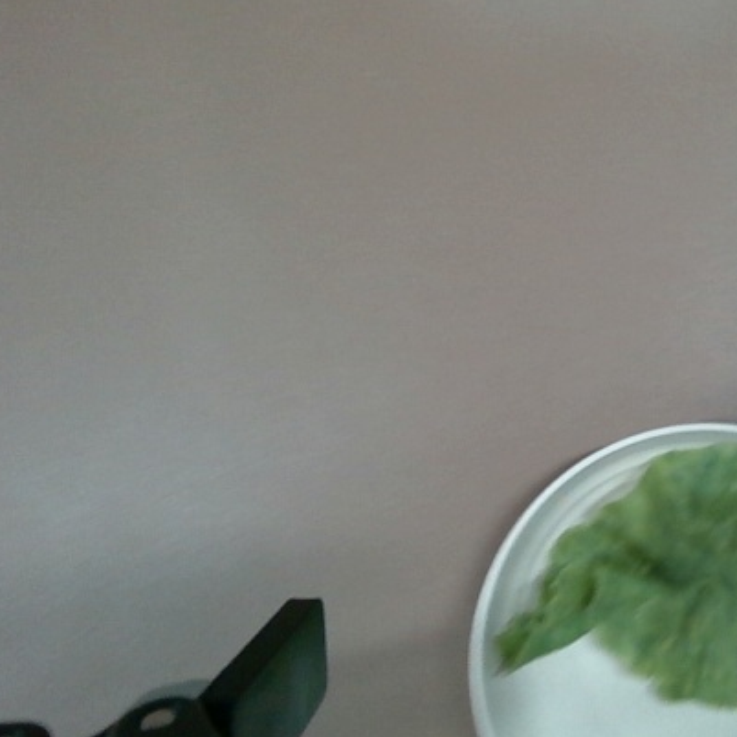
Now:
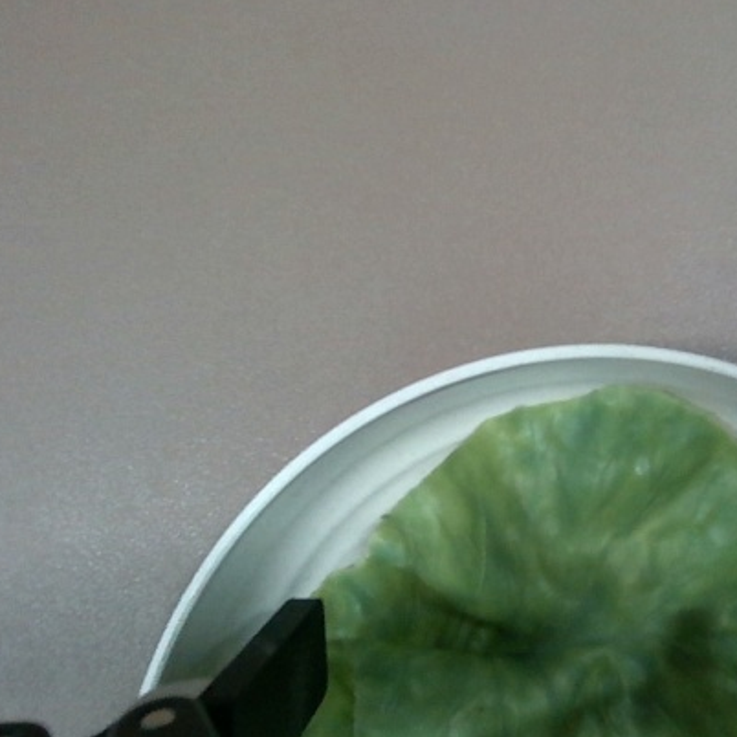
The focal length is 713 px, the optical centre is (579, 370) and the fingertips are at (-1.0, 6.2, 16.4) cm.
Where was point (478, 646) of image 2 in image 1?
[644, 571]
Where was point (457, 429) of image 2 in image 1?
[639, 460]
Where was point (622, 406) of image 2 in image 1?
[728, 454]
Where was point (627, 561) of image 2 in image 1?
[723, 534]
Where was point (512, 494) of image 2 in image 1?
[667, 496]
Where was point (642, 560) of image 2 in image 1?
[731, 534]
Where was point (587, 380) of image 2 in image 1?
[711, 441]
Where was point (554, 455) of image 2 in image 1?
[690, 477]
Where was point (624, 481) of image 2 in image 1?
[726, 493]
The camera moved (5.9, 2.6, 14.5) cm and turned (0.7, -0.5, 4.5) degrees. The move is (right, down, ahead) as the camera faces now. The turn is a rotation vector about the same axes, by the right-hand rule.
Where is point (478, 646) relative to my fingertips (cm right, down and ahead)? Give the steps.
Same point in image 1: (644, 571)
Lens distortion: small
Corrected for the turn = (644, 571) rotated by (-0.7, 0.5, -4.5) degrees = (666, 575)
Parallax in x = 666 - 478 = 188 px
Pixels from centre = 666 - 579 = 87 px
Depth = (focal length * move right - pixels from centre * move ahead) / parallax = (713 * 5.9 - 87 * 14.5) / 188 = (4206.7 - 1261.5) / 188 = 2945.2 / 188 = 15.7 cm
Right of the camera = (x - centre x) * depth / focal length = (478 - 579) * 15.7 / 713 = -2.2 cm
Down from the camera = (y - centre y) * depth / focal length = (646 - 370) * 15.7 / 713 = 6.1 cm
From the fingertips = (right, down, depth) - fingertips = (-2.2, 6.1, 15.7) - (-1.0, 6.2, 16.4) = (-1.2, -0.1, -0.7) cm
Between the fingers? yes
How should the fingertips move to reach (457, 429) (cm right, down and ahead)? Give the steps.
Same point in image 1: (639, 460)
Lens distortion: small
Corrected for the turn = (639, 460) rotated by (-0.7, 0.5, -4.5) degrees = (653, 464)
Parallax in x = 653 - 457 = 196 px
Pixels from centre = 653 - 579 = 74 px
Depth = (focal length * move right - pixels from centre * move ahead) / parallax = (713 * 5.9 - 74 * 14.5) / 196 = (4206.7 - 1073) / 196 = 3133.7 / 196 = 16.0 cm
Right of the camera = (x - centre x) * depth / focal length = (457 - 579) * 16.0 / 713 = -2.7 cm
Down from the camera = (y - centre y) * depth / focal length = (429 - 370) * 16.0 / 713 = 1.3 cm
From the fingertips = (right, down, depth) - fingertips = (-2.7, 1.3, 16.0) - (-1.0, 6.2, 16.4) = (-1.7, -4.9, -0.4) cm
Between the fingers? no
